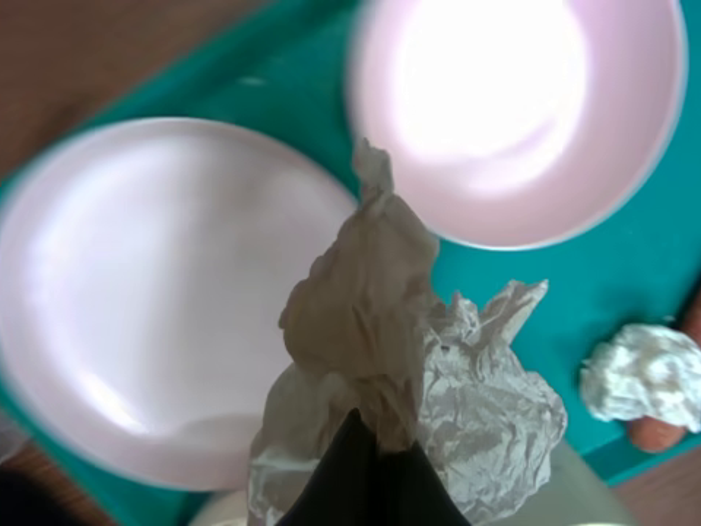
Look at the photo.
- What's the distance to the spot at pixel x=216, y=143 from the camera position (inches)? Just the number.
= 8.0
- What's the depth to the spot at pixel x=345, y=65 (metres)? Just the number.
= 0.207
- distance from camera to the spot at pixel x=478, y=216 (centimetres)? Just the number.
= 20.0
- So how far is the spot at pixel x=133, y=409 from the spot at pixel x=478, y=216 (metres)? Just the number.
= 0.202
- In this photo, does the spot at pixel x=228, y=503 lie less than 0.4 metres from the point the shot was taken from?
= Yes
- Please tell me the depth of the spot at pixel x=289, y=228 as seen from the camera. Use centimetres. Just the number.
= 22.5
